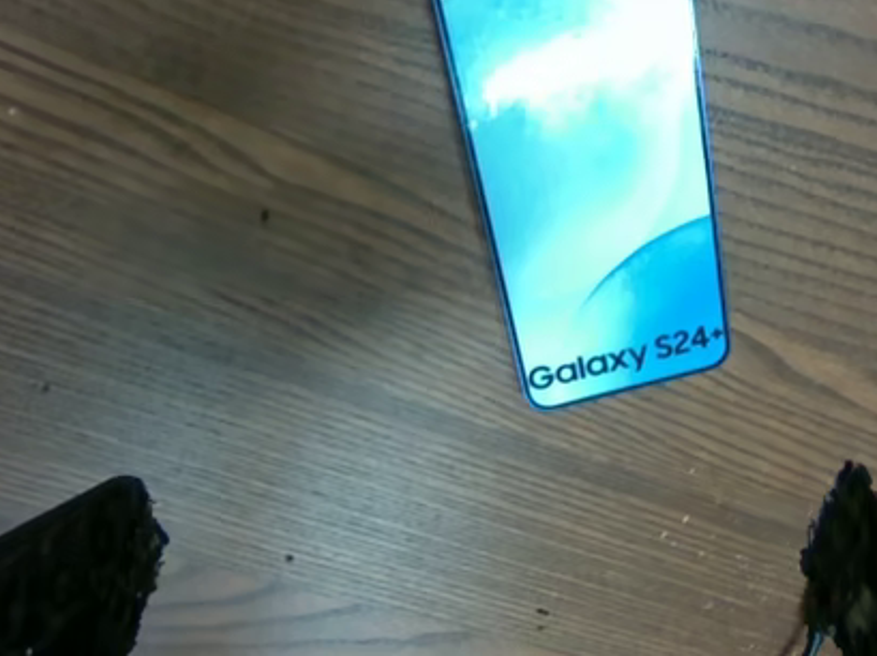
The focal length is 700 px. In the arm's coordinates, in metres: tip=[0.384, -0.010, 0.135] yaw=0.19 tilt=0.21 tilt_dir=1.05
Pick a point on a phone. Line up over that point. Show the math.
Phone: pixel (592, 140)
Where the gripper would land: (435, 247)
Error right in the picture ≈ 0.049 m
Error up in the picture ≈ 0.035 m
Picture right, in the arm's axes = (cos(yaw), sin(yaw)) = (cos(0.19), sin(0.19)) = (0.982, 0.189)
Picture up, in the arm's axes = (-sin(yaw), cos(yaw)) = (-0.189, 0.982)
Move = error right × picture right + error up × picture up = 0.049 × (0.982, 0.189) + 0.035 × (-0.189, 0.982) = (0.042, 0.044) m
Target = tip + move = (0.384, -0.010) + (0.042, 0.044) = (0.426, 0.034) m
Length of the move = √(0.042² + 0.044²) = 0.061 m
Lined up already (within 0.02 m)? 0.061 ≥ 0.02, so no
